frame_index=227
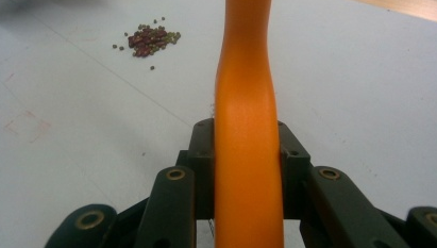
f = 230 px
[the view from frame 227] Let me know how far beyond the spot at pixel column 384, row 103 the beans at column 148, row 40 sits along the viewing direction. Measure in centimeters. Roughly 6.8 cm farther from the camera.
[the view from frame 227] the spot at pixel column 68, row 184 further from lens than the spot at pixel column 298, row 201 yes
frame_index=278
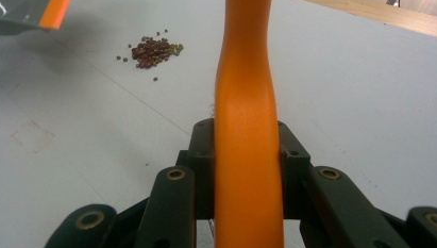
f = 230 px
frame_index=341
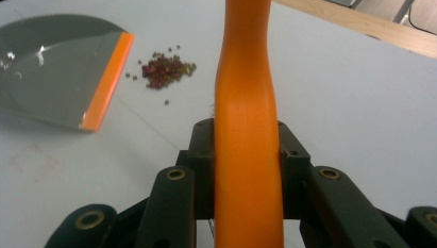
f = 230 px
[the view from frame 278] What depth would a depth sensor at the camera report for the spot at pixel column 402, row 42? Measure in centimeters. 28.8 cm from the camera.
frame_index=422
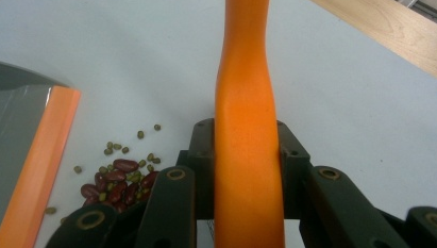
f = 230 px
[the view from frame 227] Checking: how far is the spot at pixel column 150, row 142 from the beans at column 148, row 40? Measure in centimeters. Roughly 14.5 cm.
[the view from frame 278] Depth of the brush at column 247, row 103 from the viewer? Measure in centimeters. 8.7 cm or so.
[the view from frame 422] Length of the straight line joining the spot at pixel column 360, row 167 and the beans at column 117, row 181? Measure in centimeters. Somewhere around 16.3 cm.
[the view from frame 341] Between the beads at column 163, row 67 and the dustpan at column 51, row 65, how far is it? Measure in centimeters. They're about 15.6 cm apart.
